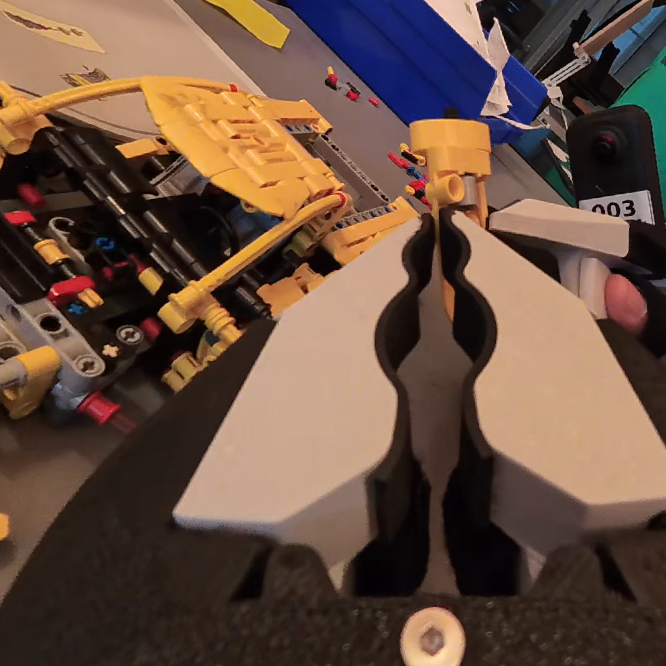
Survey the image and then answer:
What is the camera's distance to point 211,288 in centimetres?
17.4

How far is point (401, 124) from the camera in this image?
521 mm

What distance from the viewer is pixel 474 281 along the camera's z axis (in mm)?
101

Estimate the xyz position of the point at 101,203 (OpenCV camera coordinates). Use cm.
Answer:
(-6.9, -4.2, 18.4)

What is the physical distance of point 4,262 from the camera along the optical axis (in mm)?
168

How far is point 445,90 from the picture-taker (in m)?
0.485

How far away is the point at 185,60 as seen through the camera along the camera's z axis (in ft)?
1.175

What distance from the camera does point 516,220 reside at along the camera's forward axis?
0.158m

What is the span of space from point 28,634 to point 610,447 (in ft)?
0.222

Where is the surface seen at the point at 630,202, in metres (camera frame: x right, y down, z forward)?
(0.160, -0.070, 0.258)

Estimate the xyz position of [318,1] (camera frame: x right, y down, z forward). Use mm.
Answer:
(-12, -345, 535)

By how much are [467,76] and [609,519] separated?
0.490 meters

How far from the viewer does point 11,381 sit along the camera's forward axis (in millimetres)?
155

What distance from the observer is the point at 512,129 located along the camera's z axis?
0.589m

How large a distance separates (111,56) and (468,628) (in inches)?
13.53
